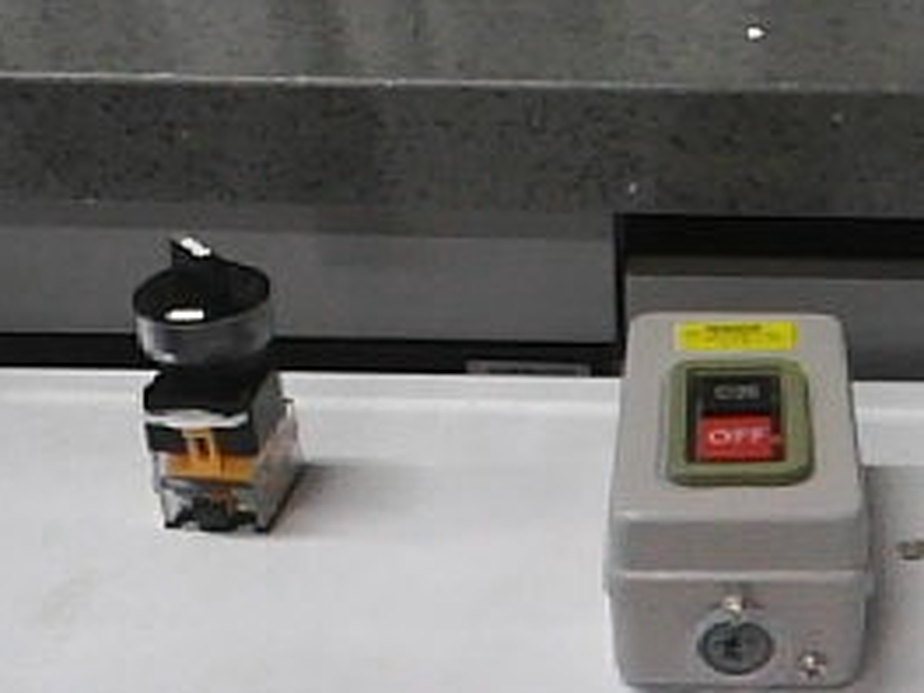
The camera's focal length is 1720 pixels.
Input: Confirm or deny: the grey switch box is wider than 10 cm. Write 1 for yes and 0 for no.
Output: 0
